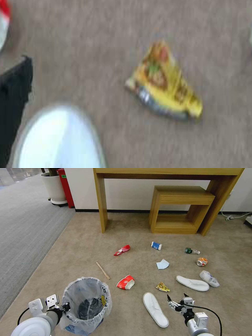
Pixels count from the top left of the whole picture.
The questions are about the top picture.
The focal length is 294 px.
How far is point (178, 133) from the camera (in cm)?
40.8
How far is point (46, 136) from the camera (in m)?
0.360
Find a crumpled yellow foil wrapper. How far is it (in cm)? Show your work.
Position in the image: (163, 83)
Endpoints: (142, 101), (183, 76)
Size in the image = √((183 - 142)² + (101 - 76)²) = 48 px
True size ≈ 6.5 cm
Depth = focal length × true size / size in the image = 294 × 6.5 / 48 = 39.8 cm
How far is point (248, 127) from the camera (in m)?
0.419
